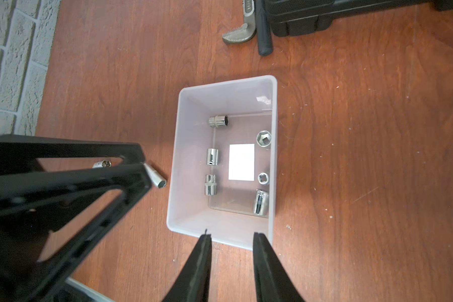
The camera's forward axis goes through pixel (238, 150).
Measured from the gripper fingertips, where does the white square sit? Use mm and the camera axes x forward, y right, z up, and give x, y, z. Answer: (134, 11, 46)
